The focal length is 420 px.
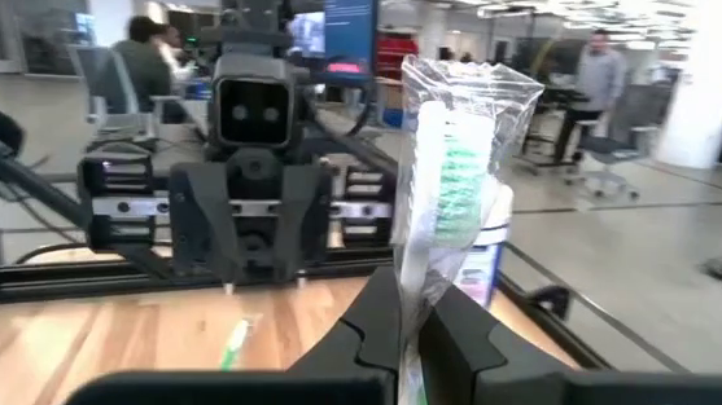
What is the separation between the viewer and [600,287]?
99.42 inches

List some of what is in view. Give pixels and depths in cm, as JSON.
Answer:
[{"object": "wrapped green toothbrush", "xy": [446, 174], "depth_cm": 8.4}]

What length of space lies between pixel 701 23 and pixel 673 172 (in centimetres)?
172.5

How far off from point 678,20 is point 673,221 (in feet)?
9.13

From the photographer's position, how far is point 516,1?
5202 millimetres

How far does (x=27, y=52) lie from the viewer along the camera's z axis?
457.7 cm

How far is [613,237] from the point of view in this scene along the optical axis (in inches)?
128.47

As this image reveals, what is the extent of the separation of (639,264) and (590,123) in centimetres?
234.7

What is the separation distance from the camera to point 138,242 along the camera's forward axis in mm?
251

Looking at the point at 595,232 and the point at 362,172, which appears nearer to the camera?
the point at 362,172

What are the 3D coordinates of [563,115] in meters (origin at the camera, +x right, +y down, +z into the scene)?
(2.276, -0.976, 4.720)

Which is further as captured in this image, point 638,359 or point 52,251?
point 638,359

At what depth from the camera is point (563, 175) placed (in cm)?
492.4

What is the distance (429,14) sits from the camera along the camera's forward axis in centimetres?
529.6

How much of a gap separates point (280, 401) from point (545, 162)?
5.47 m

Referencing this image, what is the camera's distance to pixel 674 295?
247.6cm

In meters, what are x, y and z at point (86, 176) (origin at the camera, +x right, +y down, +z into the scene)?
(-0.148, -0.014, 0.229)

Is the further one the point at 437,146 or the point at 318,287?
the point at 318,287
